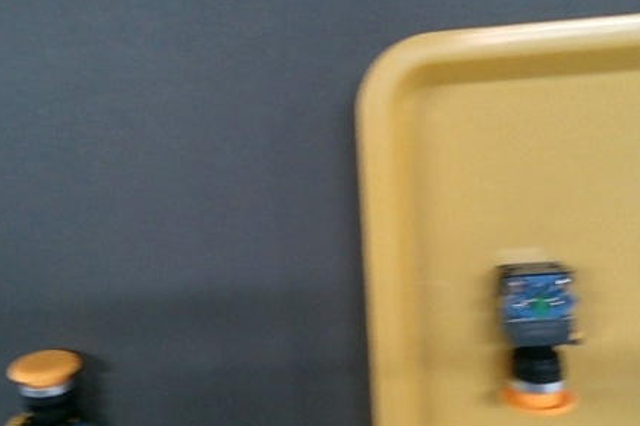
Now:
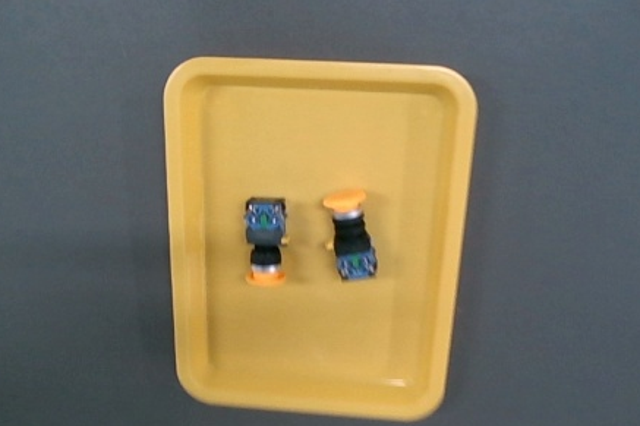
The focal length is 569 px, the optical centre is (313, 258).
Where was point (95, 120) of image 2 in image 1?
[230, 165]
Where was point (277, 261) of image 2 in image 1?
[559, 371]
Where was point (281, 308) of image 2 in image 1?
out of view
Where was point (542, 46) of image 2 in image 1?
out of view
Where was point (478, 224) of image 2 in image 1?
out of view
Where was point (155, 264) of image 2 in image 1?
[333, 387]
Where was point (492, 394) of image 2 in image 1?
out of view
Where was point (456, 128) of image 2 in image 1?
out of view
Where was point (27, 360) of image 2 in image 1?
out of view
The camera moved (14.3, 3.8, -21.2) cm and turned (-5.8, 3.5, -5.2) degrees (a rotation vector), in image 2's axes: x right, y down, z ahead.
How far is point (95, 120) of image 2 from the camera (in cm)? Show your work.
Match in image 1: (230, 165)
Lens distortion: small
Without the rotation = (230, 165) rotated by (5.8, -3.5, 5.2) degrees = (204, 94)
Disparity in x = 204 - 95 = 109 px
Pixels from centre = 204 - 313 = -109 px
Depth = (focal length * move right - pixels from centre * move ahead) / disparity = (569 * 14.3 - (-109) * (-21.2)) / 109 = (8136.7 - 2310.8) / 109 = 5825.9 / 109 = 53.4 cm
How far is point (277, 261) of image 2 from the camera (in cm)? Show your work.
Match in image 1: (559, 371)
Lens distortion: small
Without the rotation = (559, 371) rotated by (5.8, -3.5, 5.2) degrees = (507, 330)
Disparity in x = 507 - 277 = 230 px
Pixels from centre = 507 - 313 = 194 px
Depth = (focal length * move right - pixels from centre * move ahead) / disparity = (569 * 14.3 - 194 * (-21.2)) / 230 = (8136.7 - (-4112.8)) / 230 = 12249.5 / 230 = 53.3 cm
